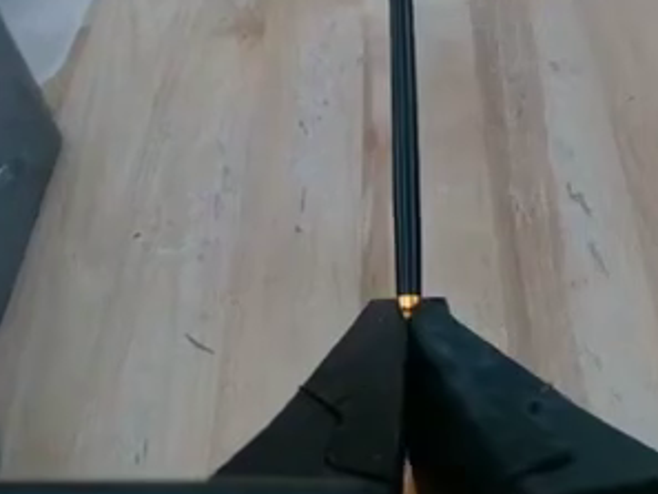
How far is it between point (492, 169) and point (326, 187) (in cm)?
6.2

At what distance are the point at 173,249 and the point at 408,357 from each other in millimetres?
194

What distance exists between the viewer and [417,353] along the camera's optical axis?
0.088 meters

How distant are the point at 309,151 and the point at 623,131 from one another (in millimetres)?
118

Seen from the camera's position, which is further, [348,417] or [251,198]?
[251,198]

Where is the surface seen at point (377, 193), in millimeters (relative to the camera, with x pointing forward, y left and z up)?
(265, -18, 20)

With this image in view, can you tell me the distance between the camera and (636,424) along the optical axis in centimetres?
20.5

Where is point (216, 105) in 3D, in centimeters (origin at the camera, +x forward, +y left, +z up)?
(30.6, 4.9, 6.1)

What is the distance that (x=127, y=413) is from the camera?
0.236 metres

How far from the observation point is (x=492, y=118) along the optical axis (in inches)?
10.79

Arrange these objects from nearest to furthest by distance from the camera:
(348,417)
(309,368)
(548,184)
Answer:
(348,417) < (309,368) < (548,184)

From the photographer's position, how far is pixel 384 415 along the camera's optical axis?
0.071m

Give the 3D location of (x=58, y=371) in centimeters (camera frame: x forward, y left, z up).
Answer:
(25.0, 9.3, -4.2)

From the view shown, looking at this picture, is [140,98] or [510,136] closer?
[510,136]

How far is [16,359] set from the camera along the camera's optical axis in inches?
10.05

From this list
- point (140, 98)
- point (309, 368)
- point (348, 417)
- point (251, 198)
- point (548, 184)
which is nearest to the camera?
point (348, 417)

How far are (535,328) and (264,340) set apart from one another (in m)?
0.087

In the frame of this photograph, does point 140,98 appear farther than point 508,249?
Yes

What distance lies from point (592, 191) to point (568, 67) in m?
0.062

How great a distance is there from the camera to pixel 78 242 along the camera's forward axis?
0.279 m

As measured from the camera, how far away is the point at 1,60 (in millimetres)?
261

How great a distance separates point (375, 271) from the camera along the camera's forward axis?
0.814 feet

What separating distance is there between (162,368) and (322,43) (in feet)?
0.521
